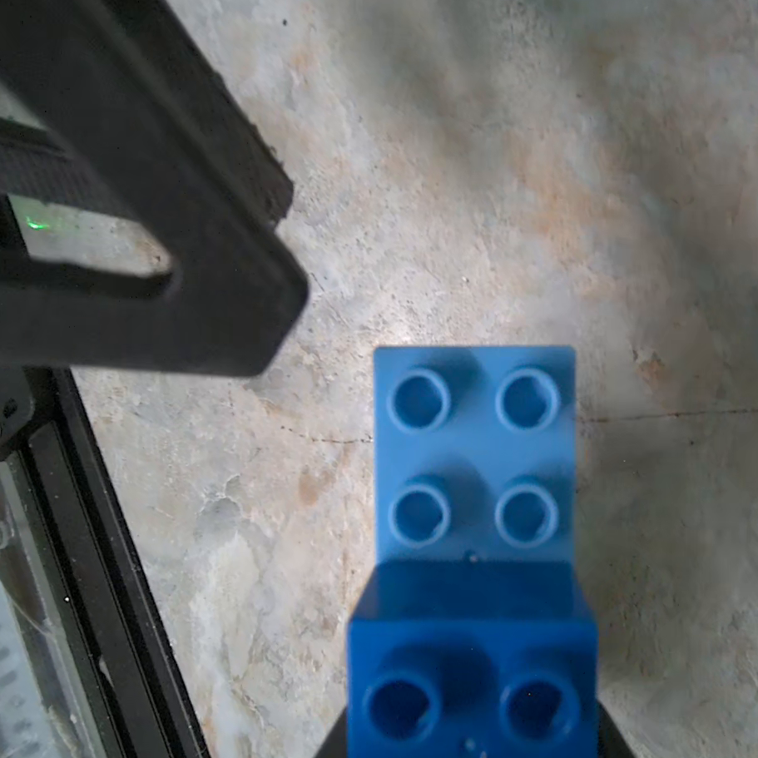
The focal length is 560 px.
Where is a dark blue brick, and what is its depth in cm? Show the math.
Location: (473, 721)
Edge pixels: (349, 722), (596, 722)
Apparent size = 596 - 349 = 247 px
Real size ≈ 3.2 cm
Distance from the camera = focal length × real size / apparent size = 560 × 3.2 / 247 = 7.3 cm
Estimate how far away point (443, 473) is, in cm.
8.8
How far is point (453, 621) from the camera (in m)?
0.072
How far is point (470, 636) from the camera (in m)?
0.071
